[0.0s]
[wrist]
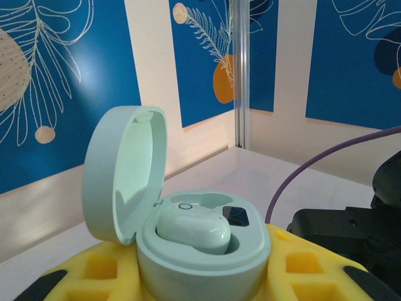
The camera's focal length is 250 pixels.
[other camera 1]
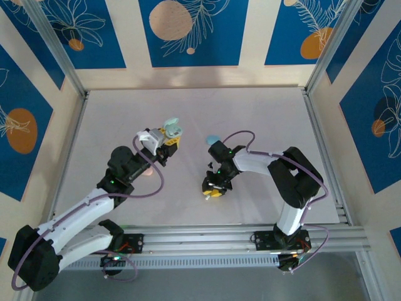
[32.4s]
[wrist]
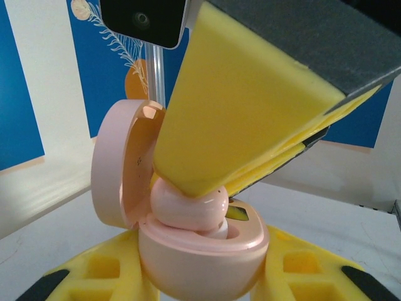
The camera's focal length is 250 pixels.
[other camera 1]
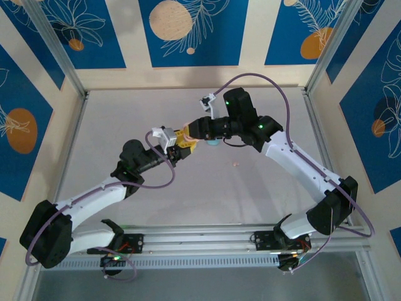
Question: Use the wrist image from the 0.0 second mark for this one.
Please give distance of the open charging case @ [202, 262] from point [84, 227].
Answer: approx. 22.6 in

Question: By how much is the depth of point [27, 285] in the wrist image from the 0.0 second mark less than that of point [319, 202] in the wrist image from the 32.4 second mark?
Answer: 7.3 in

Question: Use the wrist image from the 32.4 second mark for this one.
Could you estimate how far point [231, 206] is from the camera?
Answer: approx. 3.6 in

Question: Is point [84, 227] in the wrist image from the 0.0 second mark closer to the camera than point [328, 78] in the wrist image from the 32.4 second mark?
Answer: no

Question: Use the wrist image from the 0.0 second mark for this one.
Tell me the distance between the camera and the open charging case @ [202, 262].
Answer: approx. 2.3 in

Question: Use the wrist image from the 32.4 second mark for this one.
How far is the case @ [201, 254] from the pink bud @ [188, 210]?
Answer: approx. 0.5 in

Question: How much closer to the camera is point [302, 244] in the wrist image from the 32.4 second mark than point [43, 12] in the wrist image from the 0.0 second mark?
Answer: 14.6 in

